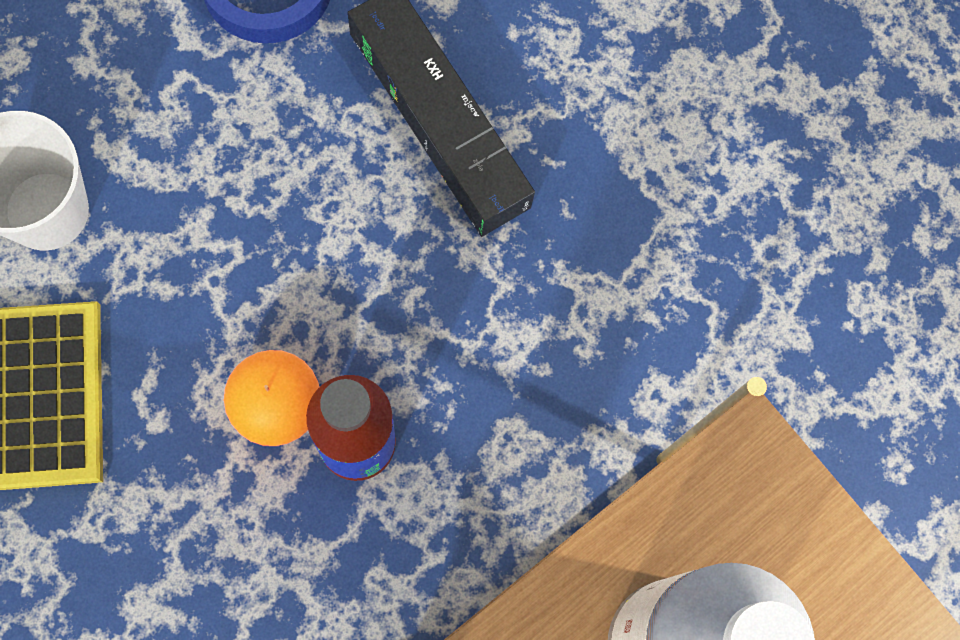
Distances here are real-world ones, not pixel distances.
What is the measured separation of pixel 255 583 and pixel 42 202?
1.061ft

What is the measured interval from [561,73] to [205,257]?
1.006 feet

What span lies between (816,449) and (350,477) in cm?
33.8

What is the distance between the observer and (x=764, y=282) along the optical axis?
1.013 m

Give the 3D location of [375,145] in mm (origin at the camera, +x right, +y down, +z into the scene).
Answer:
(-79, -133, 1026)

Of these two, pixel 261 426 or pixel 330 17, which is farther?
pixel 330 17

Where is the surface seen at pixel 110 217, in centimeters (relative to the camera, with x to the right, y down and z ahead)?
(-27.5, -7.6, 100.3)

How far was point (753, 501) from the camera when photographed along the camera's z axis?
690mm

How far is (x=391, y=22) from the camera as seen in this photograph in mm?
1006

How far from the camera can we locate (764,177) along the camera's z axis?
40.65 inches

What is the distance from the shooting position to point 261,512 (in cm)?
95.6

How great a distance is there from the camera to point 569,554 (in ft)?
2.231

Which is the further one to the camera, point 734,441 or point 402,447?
point 402,447

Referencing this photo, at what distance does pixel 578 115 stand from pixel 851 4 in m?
0.240

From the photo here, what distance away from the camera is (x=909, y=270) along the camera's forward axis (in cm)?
102.0

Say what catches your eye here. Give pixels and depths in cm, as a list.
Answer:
- bottle (352,427): 81.6 cm

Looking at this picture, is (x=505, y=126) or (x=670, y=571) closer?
(x=670, y=571)

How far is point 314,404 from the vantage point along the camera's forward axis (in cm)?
85.3
